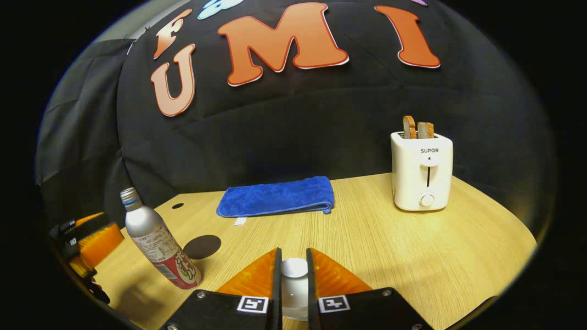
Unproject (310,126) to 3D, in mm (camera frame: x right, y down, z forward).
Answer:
(50, -129, 499)

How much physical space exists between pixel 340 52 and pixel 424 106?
30.5 centimetres

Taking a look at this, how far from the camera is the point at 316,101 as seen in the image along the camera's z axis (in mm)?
463

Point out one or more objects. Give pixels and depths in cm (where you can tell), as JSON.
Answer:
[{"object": "white toaster", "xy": [422, 172], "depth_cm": 26.2}, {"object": "bottle", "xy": [159, 244], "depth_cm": 15.0}, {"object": "wooden table", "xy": [432, 247]}]

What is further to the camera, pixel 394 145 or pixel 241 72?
pixel 241 72

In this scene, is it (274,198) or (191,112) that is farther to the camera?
(191,112)

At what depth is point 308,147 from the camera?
0.529 meters

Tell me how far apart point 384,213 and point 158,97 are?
93.0 cm

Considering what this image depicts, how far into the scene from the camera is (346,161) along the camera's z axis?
20.81 inches

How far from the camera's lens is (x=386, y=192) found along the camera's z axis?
1.349 ft

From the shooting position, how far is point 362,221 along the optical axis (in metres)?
0.319

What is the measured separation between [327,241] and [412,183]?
0.679 ft

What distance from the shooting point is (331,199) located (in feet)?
1.340

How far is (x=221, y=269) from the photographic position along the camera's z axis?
234 mm

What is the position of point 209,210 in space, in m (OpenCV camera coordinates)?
(-0.273, 0.163, 0.502)

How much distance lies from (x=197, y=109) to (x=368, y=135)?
1.901 feet

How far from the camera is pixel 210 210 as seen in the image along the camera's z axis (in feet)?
1.640

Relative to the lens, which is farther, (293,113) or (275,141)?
(275,141)
